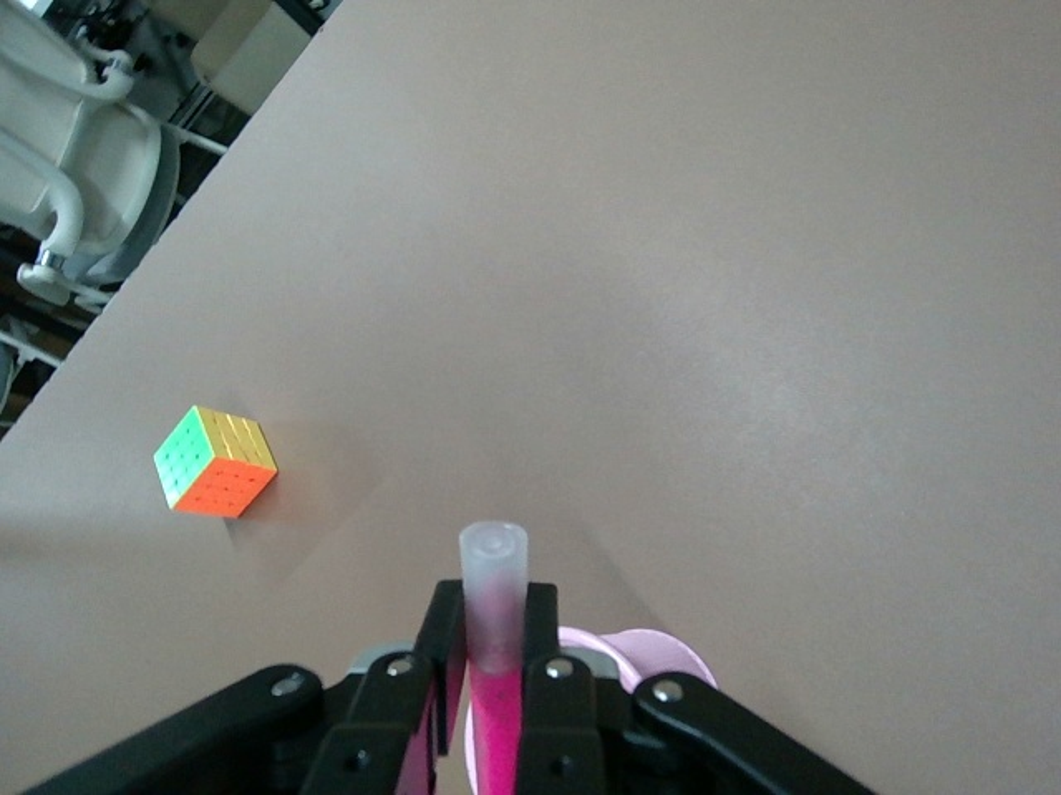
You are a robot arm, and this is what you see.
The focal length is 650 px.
Would you mind estimating how wide the cube is? Tell me briefly. It's about 8.1 cm across.
hey which is further back, the cube or the pink marker
Tell me briefly. The cube is further.
